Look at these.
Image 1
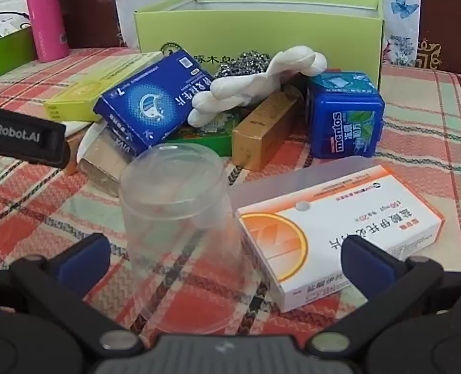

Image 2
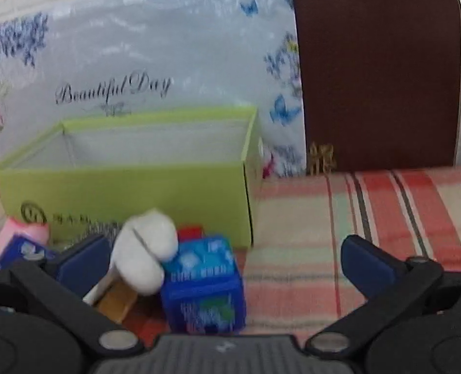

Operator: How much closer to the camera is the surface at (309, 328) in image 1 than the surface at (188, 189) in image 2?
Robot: 0.132 m
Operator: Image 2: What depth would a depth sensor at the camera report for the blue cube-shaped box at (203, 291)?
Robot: 0.222 m
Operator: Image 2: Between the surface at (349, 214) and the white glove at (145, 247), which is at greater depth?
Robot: the surface at (349, 214)
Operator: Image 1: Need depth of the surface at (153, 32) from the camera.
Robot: 0.382 m
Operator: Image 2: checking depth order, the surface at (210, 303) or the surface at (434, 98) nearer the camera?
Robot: the surface at (210, 303)
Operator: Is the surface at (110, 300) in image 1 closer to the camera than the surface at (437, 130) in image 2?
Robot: yes
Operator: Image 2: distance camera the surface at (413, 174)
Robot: 0.399 m
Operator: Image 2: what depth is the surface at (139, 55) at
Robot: 0.410 m
